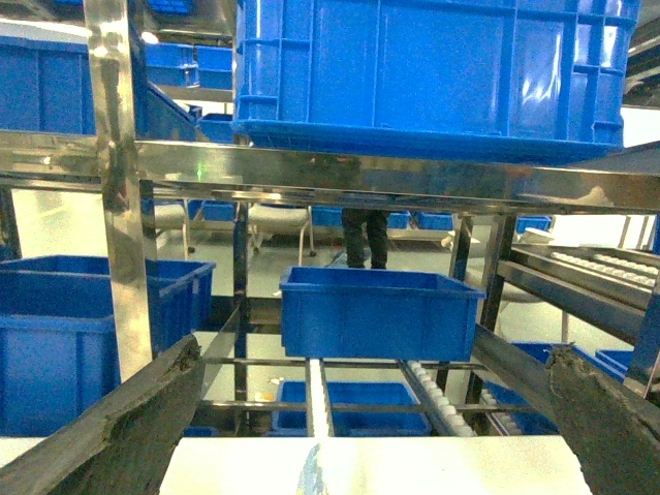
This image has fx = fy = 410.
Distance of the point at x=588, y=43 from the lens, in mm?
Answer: about 417 millimeters
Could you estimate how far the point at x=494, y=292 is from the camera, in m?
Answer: about 1.191 meters
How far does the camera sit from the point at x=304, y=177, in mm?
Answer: about 409 millimeters
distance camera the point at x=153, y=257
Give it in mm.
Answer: about 456 millimeters
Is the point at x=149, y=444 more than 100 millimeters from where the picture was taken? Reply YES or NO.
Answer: NO
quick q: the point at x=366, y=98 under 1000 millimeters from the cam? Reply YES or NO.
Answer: YES
